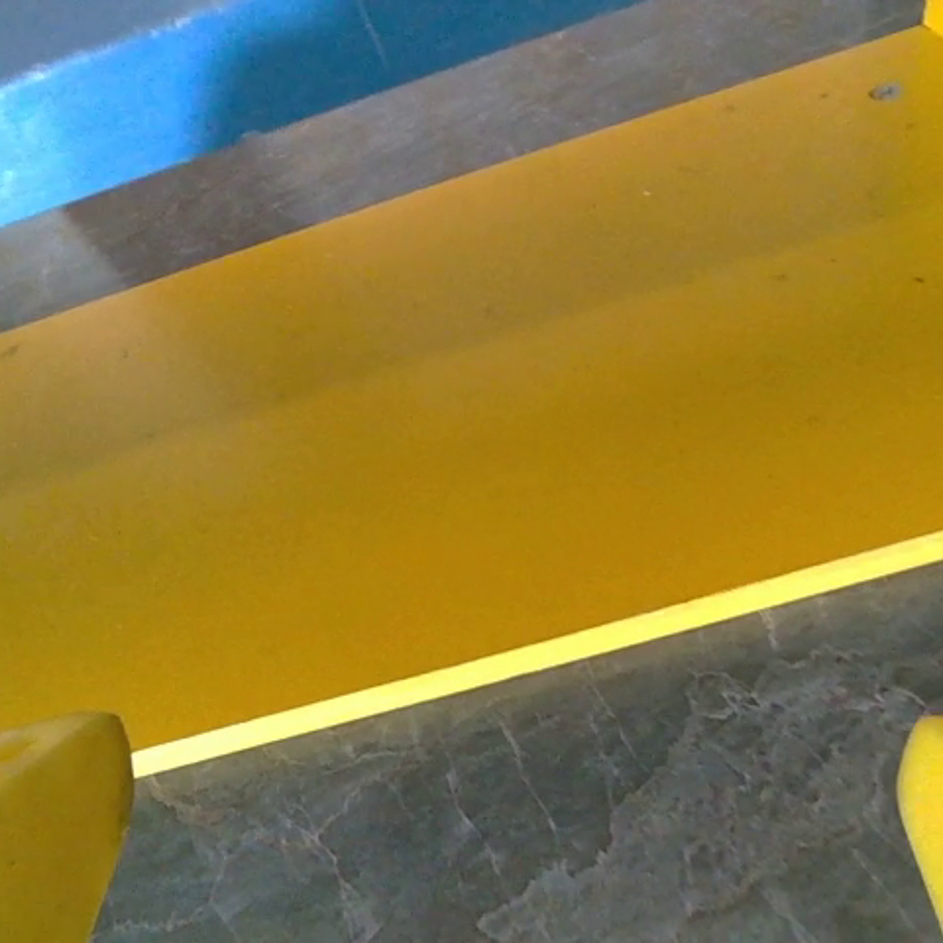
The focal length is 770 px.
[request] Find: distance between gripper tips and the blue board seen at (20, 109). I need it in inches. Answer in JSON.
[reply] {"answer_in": 3.4}
